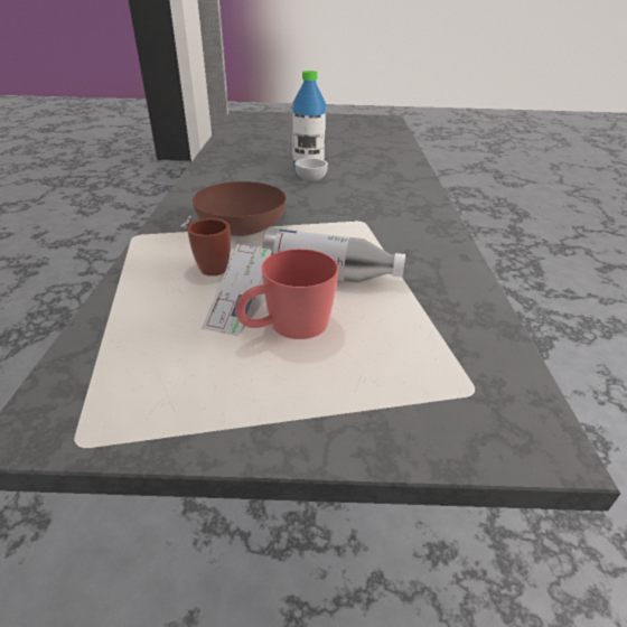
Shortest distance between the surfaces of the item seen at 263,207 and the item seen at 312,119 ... 234 millimetres
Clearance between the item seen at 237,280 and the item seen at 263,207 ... 91 millimetres
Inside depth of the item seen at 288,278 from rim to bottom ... 71 millimetres
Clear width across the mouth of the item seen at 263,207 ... 142 millimetres
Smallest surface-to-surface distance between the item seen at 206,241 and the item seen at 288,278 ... 100 millimetres
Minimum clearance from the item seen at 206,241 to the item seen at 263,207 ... 38 millimetres
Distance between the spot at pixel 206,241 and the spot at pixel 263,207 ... 218 millimetres
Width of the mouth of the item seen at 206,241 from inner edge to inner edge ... 46 millimetres
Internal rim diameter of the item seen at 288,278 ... 81 millimetres
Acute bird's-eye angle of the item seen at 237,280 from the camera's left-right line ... 74°
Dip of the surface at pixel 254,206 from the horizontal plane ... 40°
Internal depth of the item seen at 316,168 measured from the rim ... 25 millimetres
